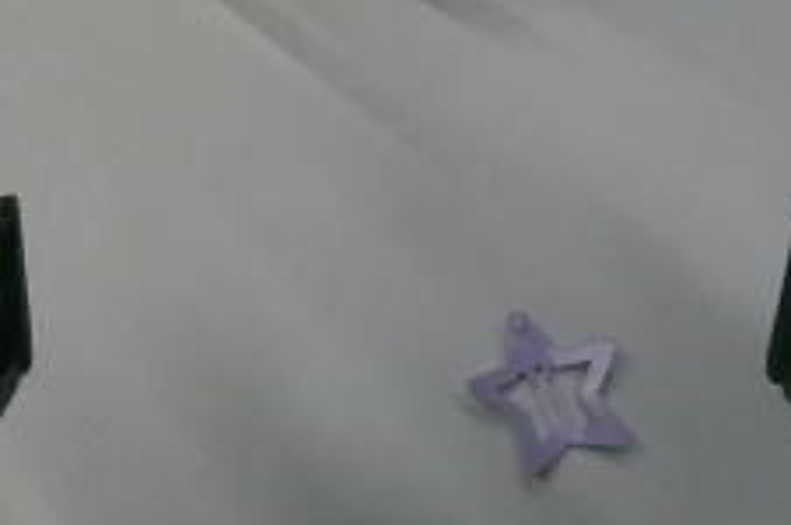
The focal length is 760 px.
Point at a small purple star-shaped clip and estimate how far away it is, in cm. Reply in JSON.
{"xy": [537, 358], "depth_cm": 14.3}
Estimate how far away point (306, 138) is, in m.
0.182
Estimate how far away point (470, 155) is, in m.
0.174
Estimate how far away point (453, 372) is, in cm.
14.4
